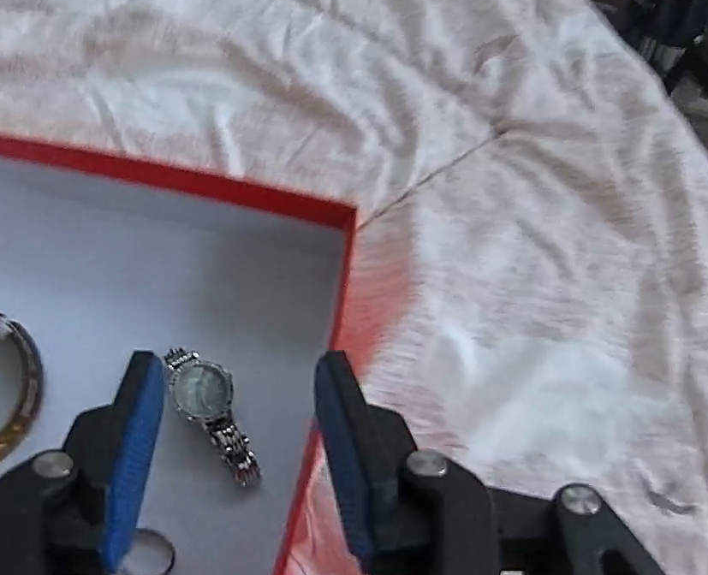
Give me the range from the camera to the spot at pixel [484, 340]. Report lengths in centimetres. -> 21.7
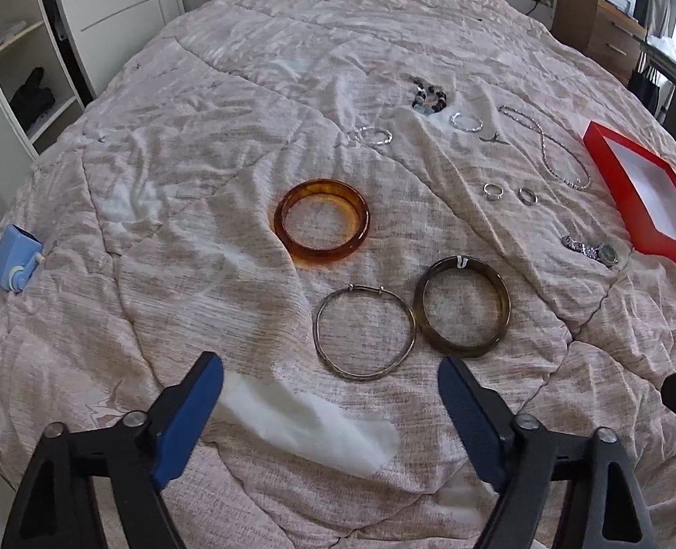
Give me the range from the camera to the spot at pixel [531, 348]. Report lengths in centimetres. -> 19.0
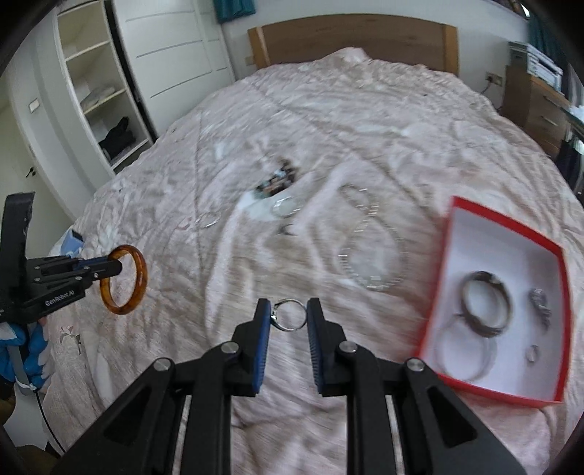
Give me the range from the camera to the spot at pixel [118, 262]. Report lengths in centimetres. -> 19.9
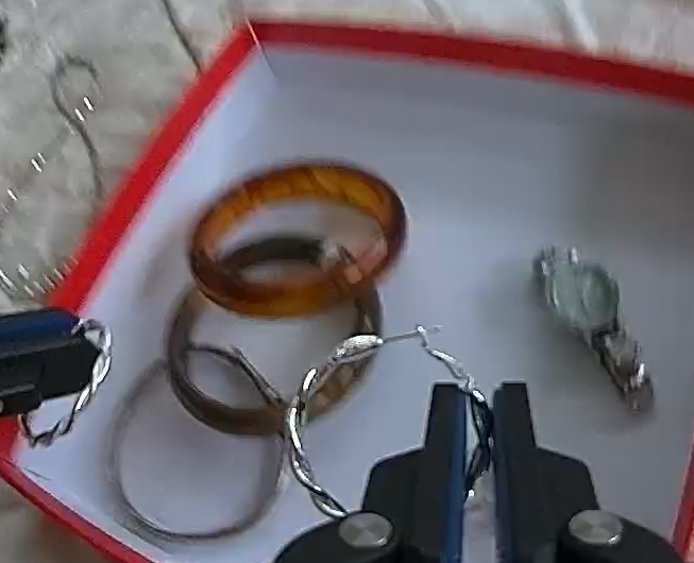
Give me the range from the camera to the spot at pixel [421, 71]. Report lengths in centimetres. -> 24.7
